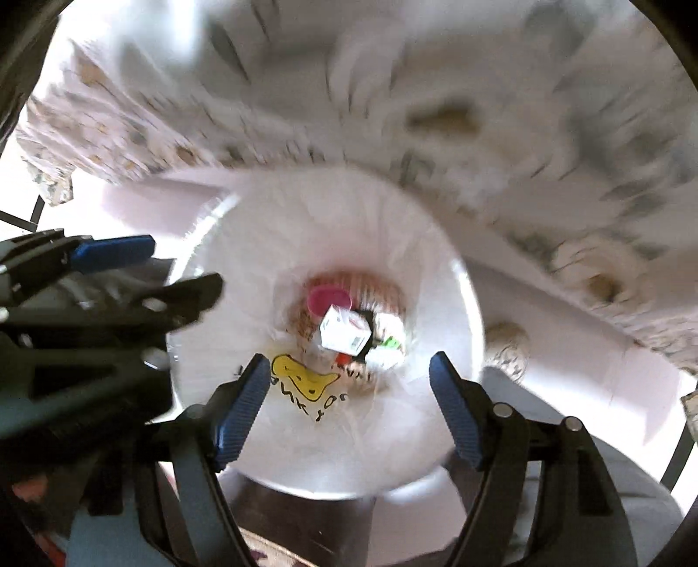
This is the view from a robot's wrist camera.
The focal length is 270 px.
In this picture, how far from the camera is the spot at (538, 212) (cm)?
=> 9.4cm
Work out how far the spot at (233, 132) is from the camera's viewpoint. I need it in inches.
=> 5.1in
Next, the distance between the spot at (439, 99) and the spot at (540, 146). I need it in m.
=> 0.035m
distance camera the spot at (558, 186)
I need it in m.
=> 0.070m
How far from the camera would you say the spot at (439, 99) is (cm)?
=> 6.3cm
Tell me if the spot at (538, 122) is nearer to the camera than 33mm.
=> no
